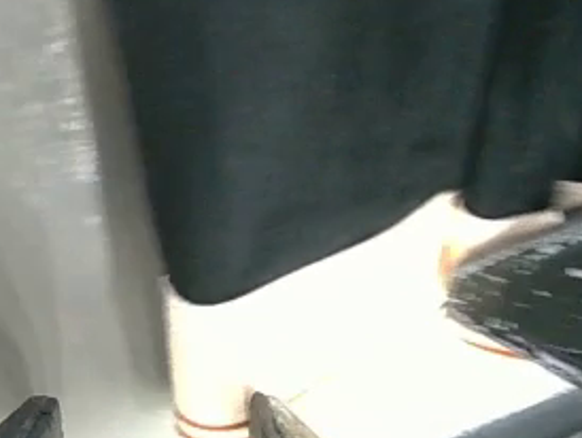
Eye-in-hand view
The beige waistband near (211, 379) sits 159 millimeters from the camera.
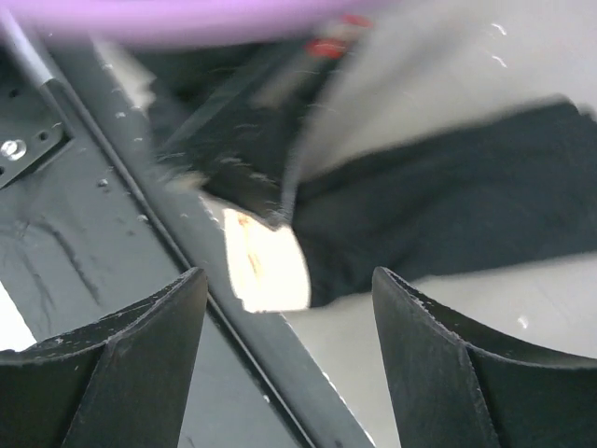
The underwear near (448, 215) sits 234 millimeters from the camera.
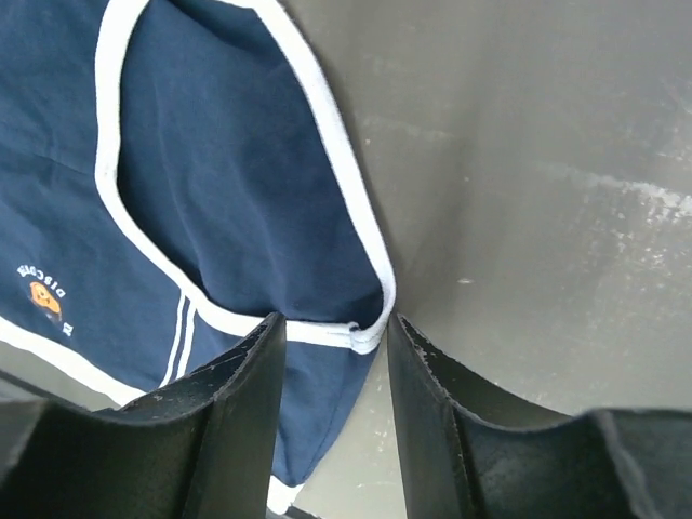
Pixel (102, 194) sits 160 millimeters from the camera.
